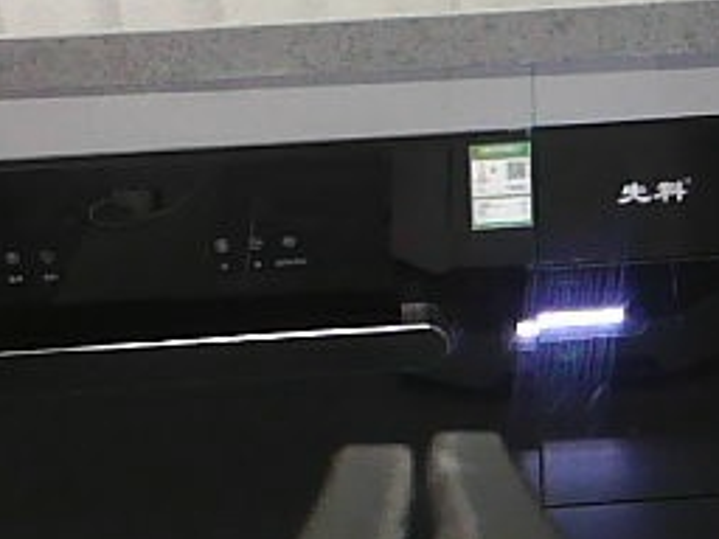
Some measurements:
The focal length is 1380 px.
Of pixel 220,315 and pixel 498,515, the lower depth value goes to pixel 498,515.
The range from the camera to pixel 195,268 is 97 cm.
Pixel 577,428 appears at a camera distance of 102 cm.
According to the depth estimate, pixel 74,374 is 99 cm from the camera.
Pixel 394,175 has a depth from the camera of 94 cm.
